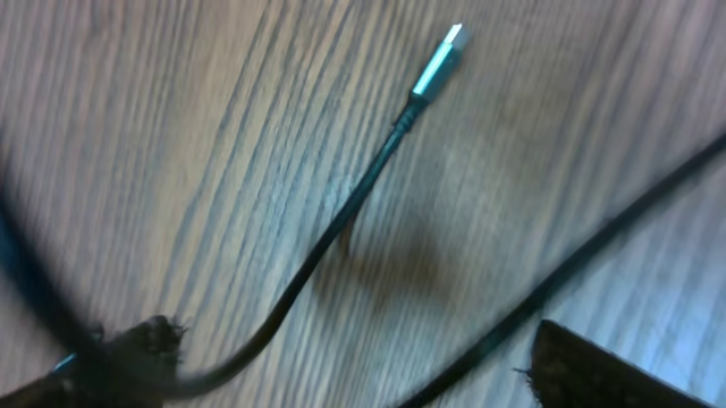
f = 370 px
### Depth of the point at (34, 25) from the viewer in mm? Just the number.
188

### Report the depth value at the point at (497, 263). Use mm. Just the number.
143

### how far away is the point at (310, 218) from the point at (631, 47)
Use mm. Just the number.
137

